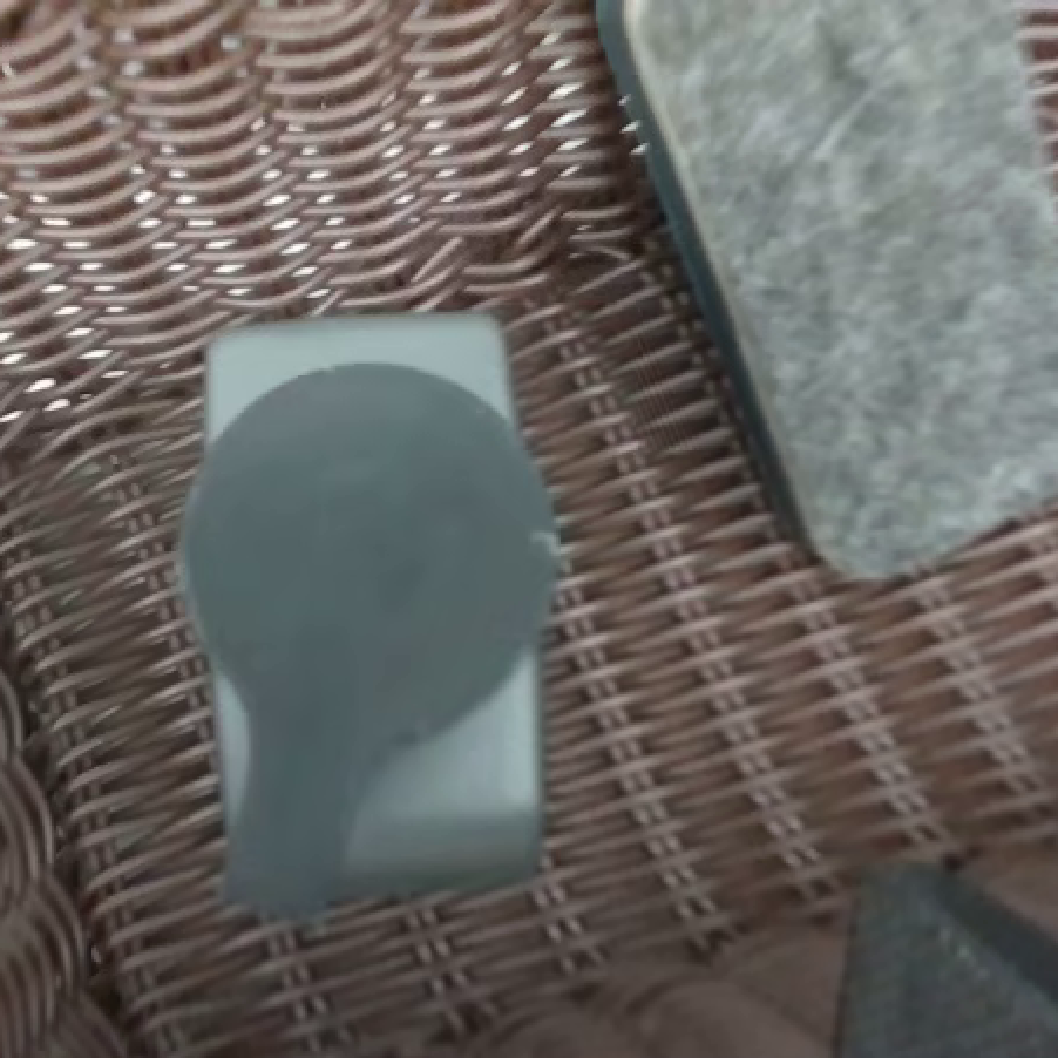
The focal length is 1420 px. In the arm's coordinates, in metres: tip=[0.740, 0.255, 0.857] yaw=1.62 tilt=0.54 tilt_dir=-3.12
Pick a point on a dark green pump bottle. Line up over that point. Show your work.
Dark green pump bottle: at (371, 620)
Where the gripper would land: (375, 895)
Offset right in the image ≈ -0.002 m
Offset up in the image ≈ 0.026 m
Image right, in the arm's axes = (cos(yaw), sin(yaw)) = (cos(1.62), sin(1.62)) = (-0.049, 0.999)
Image up, in the arm's axes = (-sin(yaw), cos(yaw)) = (-0.999, -0.049)
Move = offset right × image right + offset up × image up = -0.002 × (-0.049, 0.999) + 0.026 × (-0.999, -0.049) = (-0.026, -0.003) m
Target = tip + move = (0.740, 0.255) + (-0.026, -0.003) = (0.714, 0.252) m
Length of the move = √((-0.026)² + (-0.003)²) = 0.026 m
Already lined up (within 0.02 m)? 0.026 ≥ 0.02, so no
